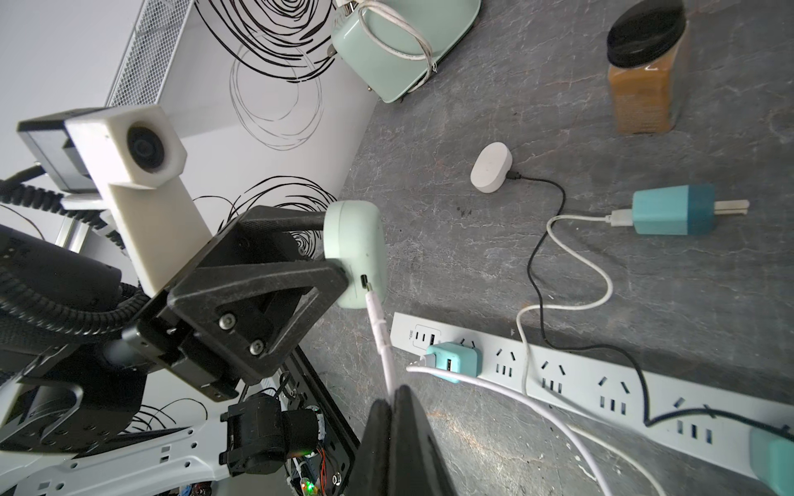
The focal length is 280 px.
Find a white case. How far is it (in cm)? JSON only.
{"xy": [489, 168], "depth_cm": 36.9}
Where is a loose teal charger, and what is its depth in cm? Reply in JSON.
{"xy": [670, 210], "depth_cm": 20.8}
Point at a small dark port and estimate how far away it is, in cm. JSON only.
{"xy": [364, 281], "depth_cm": 14.8}
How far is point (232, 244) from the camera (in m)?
0.16
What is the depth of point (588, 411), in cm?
22.8
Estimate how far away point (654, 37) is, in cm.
20.2
